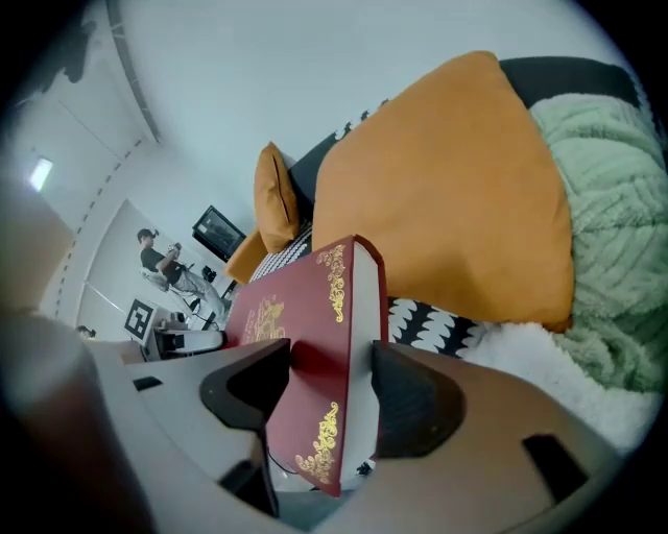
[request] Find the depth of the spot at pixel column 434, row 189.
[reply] The distance between the lens and the spot at pixel column 434, row 189 is 15.2cm.
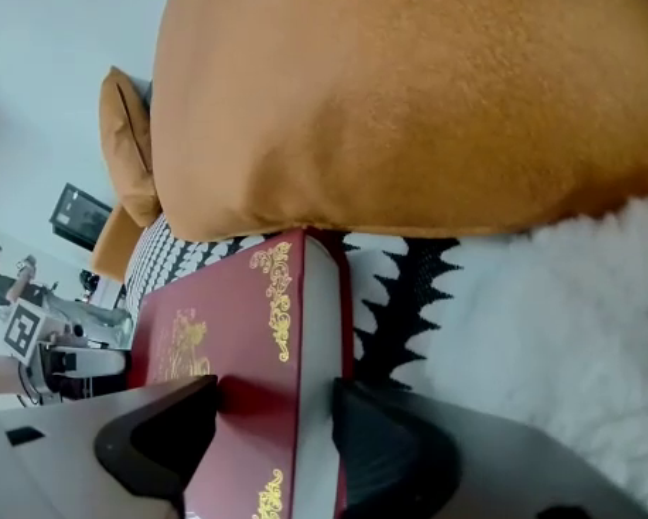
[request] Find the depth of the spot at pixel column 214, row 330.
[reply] The distance between the lens and the spot at pixel column 214, row 330 is 10.0cm.
